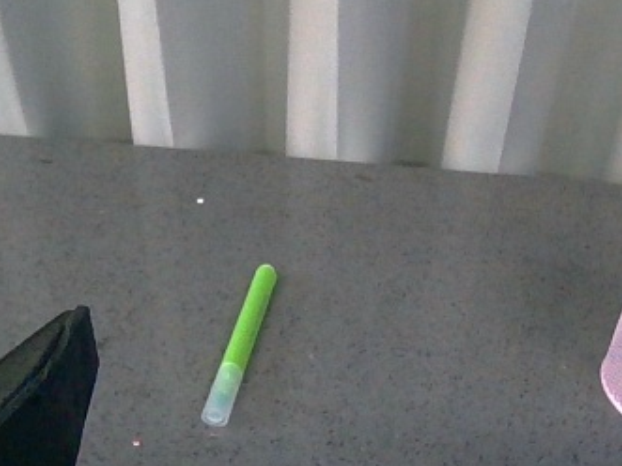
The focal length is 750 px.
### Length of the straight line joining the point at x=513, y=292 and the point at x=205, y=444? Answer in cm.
24.7

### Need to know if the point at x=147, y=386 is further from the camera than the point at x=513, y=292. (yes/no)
no

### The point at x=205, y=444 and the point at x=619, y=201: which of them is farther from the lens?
point at x=619, y=201

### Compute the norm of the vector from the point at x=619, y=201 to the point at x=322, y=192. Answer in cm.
25.8

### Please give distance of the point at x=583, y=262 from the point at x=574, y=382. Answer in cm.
13.2

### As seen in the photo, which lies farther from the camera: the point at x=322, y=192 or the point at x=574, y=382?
point at x=322, y=192

